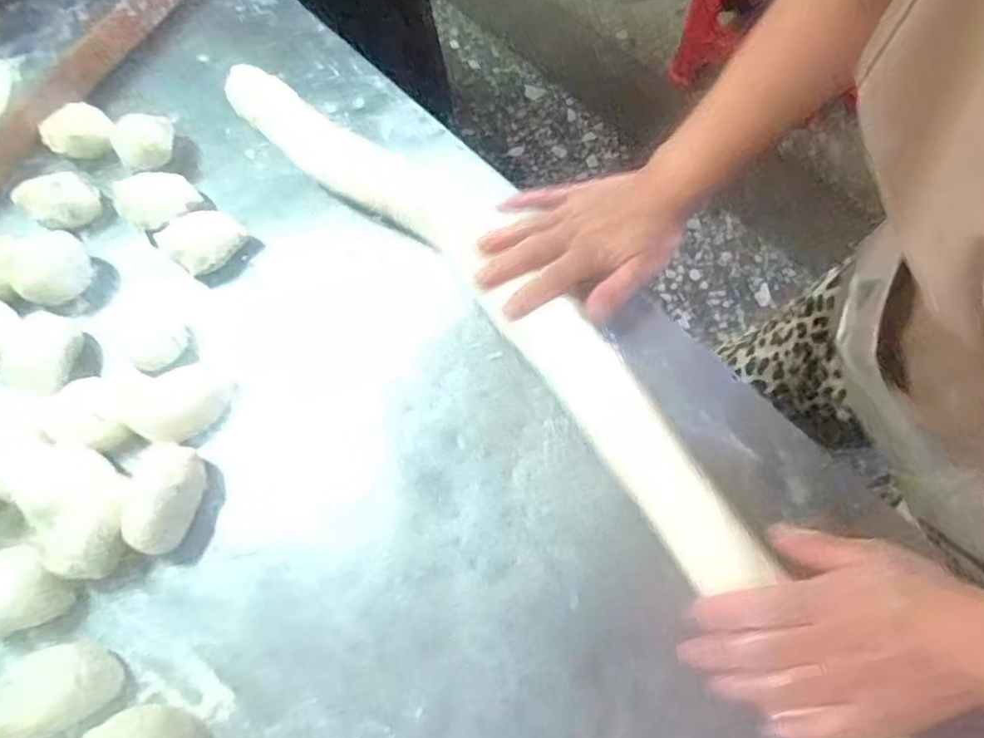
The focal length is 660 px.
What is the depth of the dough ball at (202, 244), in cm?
53.6
